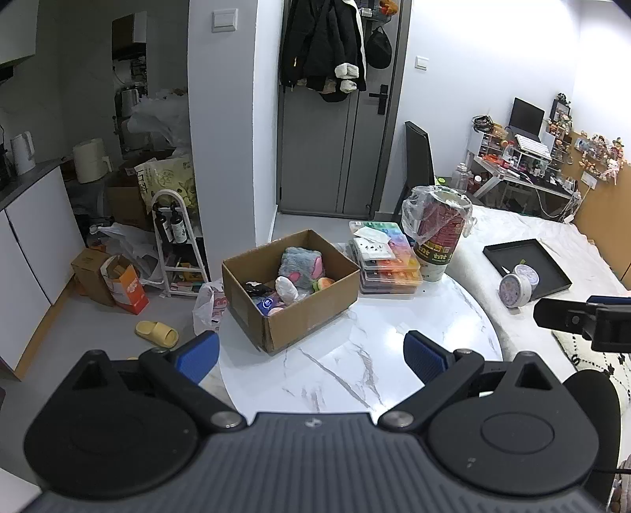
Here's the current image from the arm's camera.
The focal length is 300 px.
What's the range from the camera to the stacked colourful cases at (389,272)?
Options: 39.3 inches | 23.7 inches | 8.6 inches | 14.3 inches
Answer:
23.7 inches
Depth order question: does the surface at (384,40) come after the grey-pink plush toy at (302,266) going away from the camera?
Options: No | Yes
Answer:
Yes
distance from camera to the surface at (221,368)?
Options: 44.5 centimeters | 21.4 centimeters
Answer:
44.5 centimeters
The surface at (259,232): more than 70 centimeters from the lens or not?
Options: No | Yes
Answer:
Yes
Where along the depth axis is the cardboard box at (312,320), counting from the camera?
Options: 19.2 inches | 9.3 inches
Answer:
19.2 inches
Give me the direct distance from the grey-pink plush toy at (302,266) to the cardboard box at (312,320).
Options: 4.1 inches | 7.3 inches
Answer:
4.1 inches
